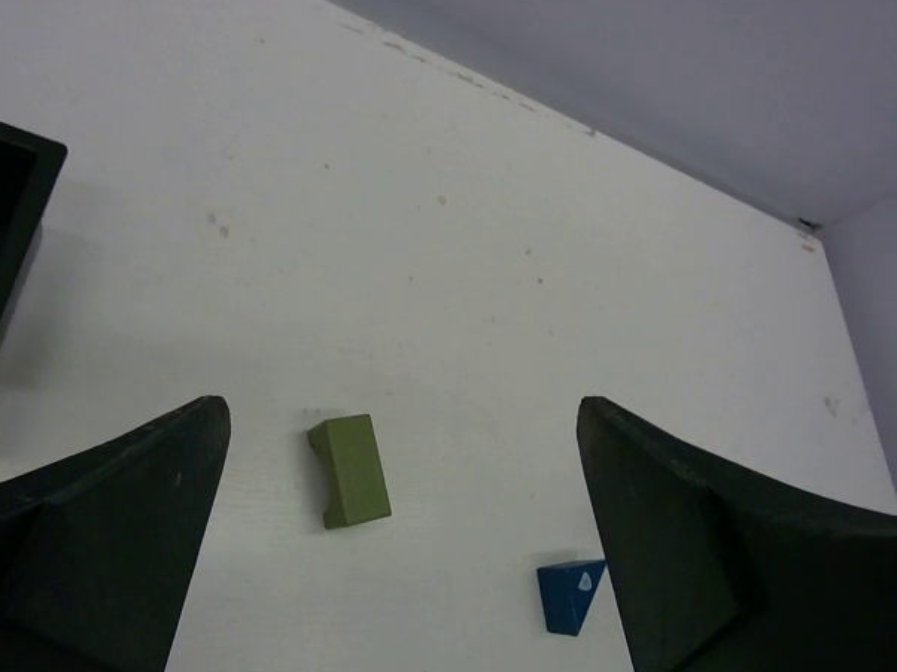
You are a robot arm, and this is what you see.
The along-axis distance from the fingertips to the black open-topped tray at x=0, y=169 works out to 6 inches.
Measured against the claw, the black open-topped tray lies left.
